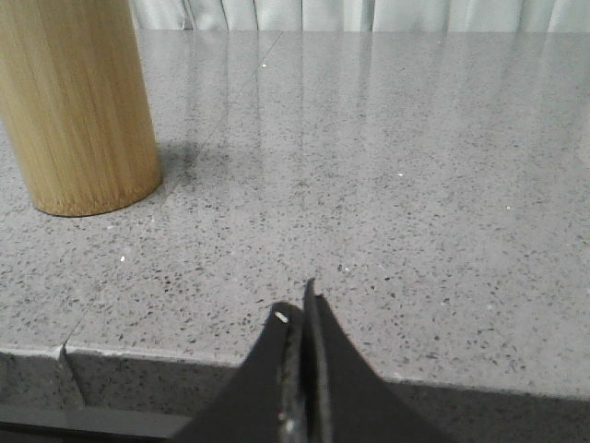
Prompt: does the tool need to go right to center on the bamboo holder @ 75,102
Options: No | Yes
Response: No

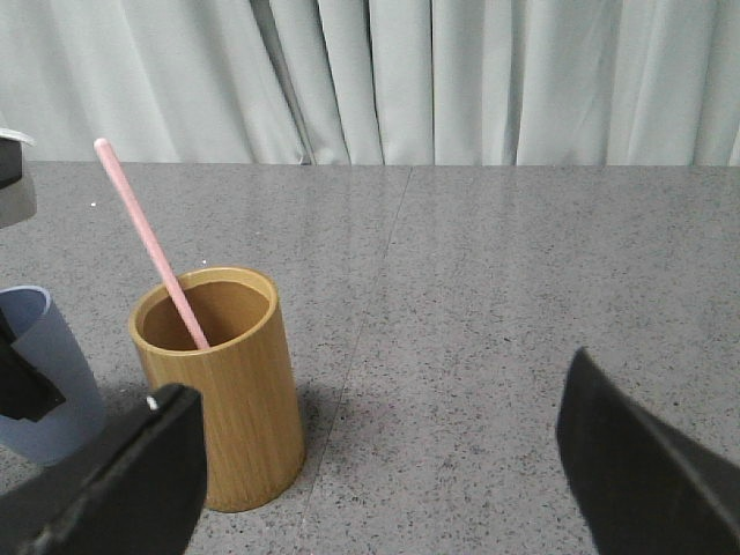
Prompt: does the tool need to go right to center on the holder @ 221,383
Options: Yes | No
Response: No

